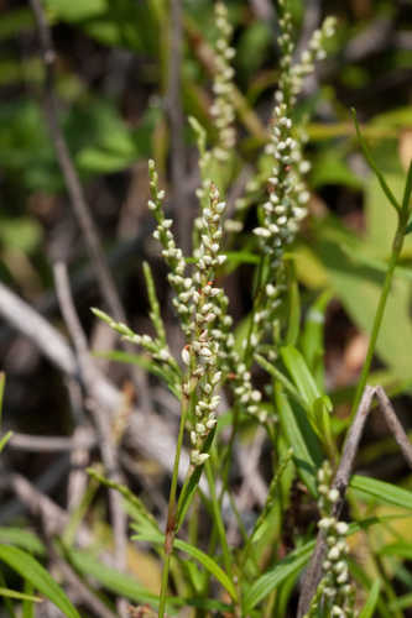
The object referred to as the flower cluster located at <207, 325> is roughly 0.05 m long.
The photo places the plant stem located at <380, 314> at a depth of 0.21 m.
